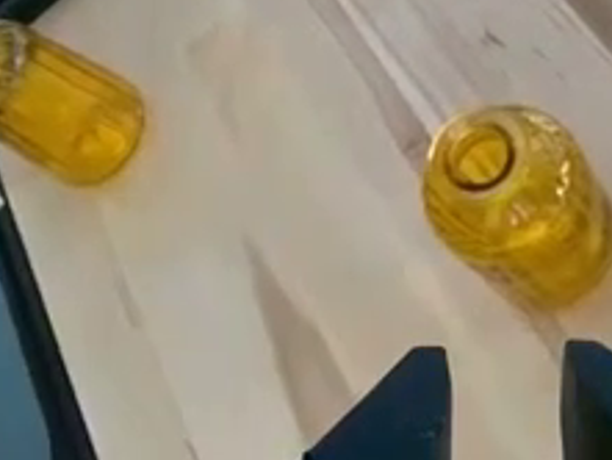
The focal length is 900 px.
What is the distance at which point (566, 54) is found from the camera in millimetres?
402

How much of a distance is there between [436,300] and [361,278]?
0.133 feet

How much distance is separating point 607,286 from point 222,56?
25.6 centimetres

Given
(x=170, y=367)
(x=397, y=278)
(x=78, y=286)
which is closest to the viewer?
(x=397, y=278)

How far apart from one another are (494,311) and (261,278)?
0.123 meters

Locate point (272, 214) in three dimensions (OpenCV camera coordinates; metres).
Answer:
(-0.015, -0.008, 0.457)

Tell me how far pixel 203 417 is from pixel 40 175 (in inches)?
7.74

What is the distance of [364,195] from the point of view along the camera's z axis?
43.3 cm

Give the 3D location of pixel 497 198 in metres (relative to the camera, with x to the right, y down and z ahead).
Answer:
(0.064, -0.011, 0.296)

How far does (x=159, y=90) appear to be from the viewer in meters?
0.526

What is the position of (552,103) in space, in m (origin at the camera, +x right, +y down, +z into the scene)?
(0.112, -0.057, 0.398)

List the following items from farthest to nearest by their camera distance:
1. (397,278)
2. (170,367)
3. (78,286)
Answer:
(78,286), (170,367), (397,278)

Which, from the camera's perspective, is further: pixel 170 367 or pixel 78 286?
pixel 78 286

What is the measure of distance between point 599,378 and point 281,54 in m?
0.415

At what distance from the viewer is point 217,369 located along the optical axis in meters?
0.445

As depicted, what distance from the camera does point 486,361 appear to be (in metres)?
0.376

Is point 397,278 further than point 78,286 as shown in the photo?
No

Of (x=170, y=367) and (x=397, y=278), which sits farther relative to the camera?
(x=170, y=367)

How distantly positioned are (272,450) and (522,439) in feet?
0.387

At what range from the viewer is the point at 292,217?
1.477ft

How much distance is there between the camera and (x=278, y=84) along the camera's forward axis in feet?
1.585

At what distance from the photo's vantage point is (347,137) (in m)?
0.449

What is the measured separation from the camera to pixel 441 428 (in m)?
0.084
